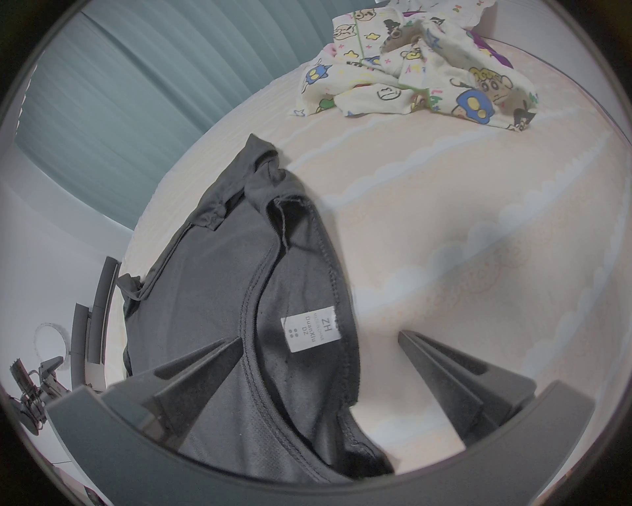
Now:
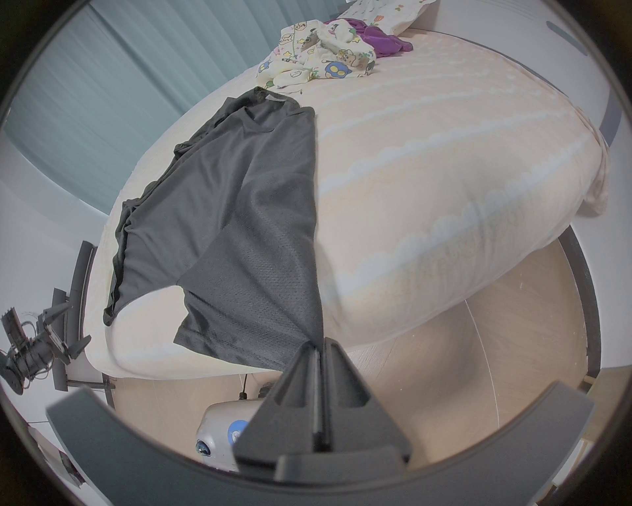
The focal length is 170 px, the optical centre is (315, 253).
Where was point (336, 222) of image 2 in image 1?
out of view
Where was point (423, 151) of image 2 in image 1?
out of view
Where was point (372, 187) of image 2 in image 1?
out of view
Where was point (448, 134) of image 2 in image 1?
out of view
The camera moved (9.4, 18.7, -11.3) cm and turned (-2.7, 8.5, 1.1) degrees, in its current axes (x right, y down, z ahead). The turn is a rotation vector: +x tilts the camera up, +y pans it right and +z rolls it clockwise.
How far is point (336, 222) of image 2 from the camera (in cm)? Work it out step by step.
In image 1: out of view, so can't triangulate
Depth by eye ~ 12.4 cm
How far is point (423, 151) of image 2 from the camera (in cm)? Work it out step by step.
In image 1: out of view, so can't triangulate
Depth by eye ~ 12.2 cm
